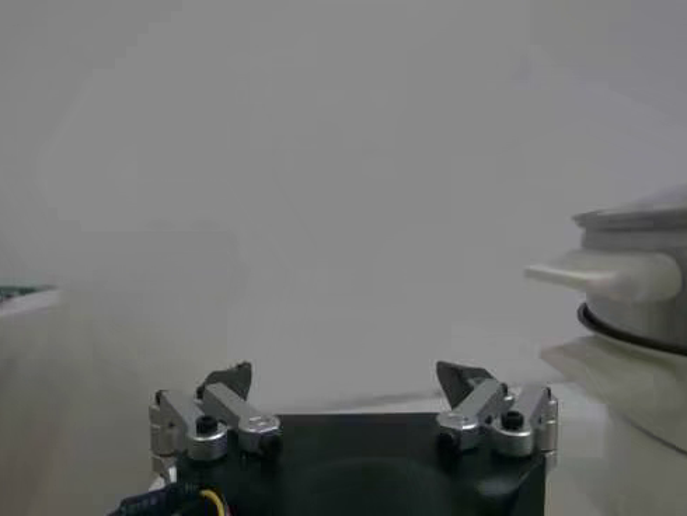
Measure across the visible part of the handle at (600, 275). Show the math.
Physical size ≈ 8.8 cm
Edges: (525, 272), (680, 279)
Size in pixels = √((680 − 525)² + (279 − 272)²) = 155 px
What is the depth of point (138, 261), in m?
0.613
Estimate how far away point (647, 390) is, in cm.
23.9
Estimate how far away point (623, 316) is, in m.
0.267
